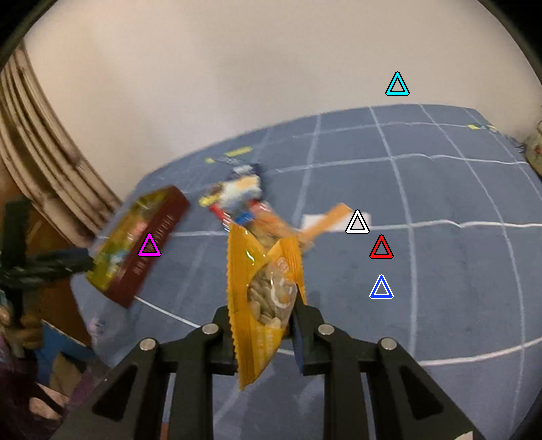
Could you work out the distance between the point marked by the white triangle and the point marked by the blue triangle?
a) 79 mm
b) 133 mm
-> a
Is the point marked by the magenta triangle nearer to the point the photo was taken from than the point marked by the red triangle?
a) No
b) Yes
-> a
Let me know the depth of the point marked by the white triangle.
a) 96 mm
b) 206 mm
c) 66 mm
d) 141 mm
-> b
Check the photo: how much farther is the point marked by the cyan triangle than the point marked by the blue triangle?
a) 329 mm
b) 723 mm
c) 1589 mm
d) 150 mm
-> d
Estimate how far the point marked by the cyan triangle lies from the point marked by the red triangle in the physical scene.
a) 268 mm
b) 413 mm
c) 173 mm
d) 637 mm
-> b
